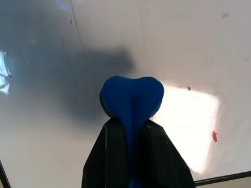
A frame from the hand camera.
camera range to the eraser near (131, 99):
11.5cm
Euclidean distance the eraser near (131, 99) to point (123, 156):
3.7cm
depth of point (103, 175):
7.8cm
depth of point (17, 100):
16.0cm
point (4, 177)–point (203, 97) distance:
16.8cm
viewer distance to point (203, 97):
18.3cm
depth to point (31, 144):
17.3cm
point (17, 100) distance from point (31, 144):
3.7cm
